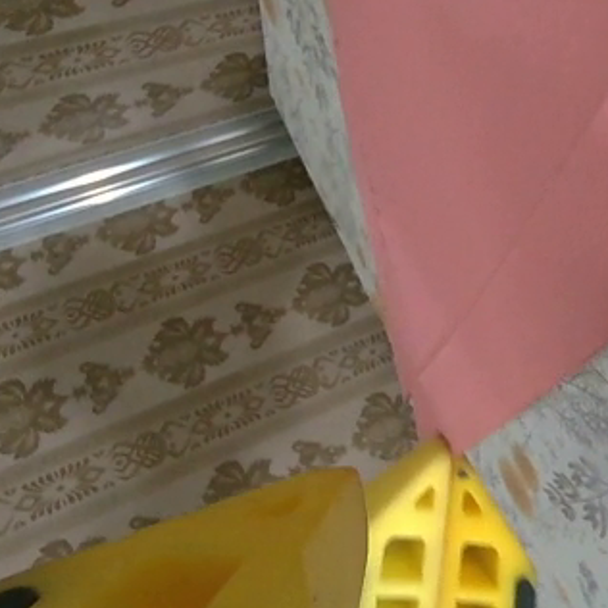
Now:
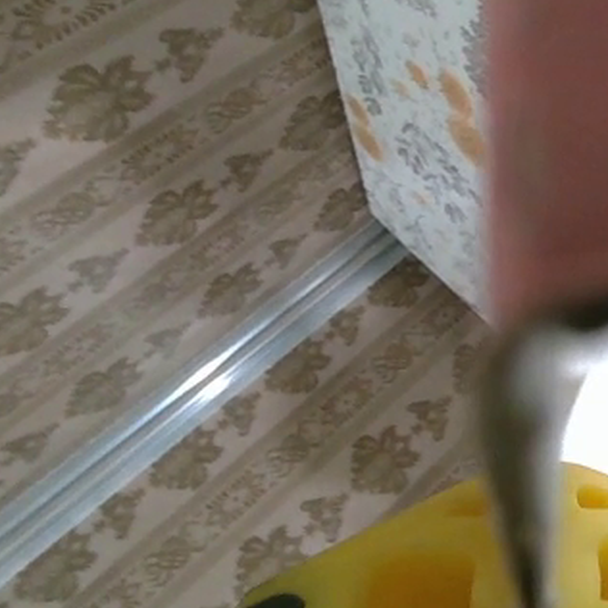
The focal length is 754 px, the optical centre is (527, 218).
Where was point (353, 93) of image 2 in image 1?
out of view
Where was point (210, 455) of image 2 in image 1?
[8, 281]
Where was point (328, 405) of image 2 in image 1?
[153, 274]
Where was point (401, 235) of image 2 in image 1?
[288, 123]
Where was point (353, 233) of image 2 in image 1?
[249, 111]
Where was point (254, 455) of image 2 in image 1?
[54, 297]
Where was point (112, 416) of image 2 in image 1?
out of view
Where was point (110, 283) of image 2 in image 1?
out of view
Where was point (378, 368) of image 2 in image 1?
[221, 255]
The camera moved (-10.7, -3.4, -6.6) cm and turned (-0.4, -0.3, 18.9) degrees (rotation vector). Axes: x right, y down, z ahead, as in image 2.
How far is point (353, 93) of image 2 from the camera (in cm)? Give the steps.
In image 1: out of view, so can't triangulate
Depth by eye ≈ 60.0 cm
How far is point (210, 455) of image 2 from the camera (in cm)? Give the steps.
In image 1: (8, 281)
Lens distortion: too large to triangulate
Depth by eye ≈ 73.4 cm
